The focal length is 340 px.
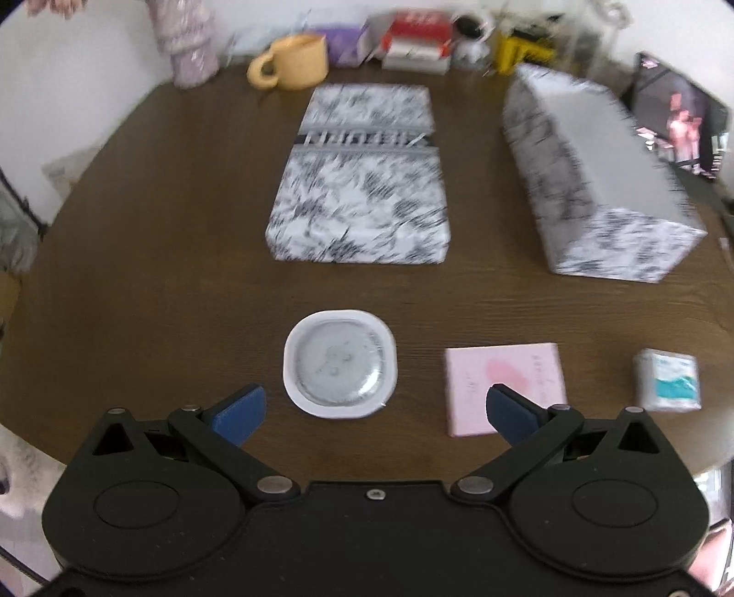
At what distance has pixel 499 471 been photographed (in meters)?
0.062

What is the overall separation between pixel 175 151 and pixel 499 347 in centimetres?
49.7

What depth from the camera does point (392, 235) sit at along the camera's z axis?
0.279 metres

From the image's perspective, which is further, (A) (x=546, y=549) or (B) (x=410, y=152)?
(B) (x=410, y=152)

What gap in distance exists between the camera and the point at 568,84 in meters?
0.350

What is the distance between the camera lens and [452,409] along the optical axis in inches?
9.24

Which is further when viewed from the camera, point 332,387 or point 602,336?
point 602,336

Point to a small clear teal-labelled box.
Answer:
[670,379]

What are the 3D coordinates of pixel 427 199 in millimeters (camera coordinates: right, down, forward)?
(46, -92, 297)

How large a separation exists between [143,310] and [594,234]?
1.402 ft

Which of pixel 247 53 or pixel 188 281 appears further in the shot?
pixel 247 53

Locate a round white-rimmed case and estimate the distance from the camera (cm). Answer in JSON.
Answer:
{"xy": [340, 363], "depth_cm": 23.1}

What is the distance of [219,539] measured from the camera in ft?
0.140

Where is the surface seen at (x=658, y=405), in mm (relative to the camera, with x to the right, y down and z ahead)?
(257, 93, 220)

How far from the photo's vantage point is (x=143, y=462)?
5.8 cm

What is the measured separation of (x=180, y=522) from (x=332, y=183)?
302 mm

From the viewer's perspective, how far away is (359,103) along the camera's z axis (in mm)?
382

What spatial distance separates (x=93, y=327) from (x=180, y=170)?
0.237m

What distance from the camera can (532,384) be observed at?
0.237m
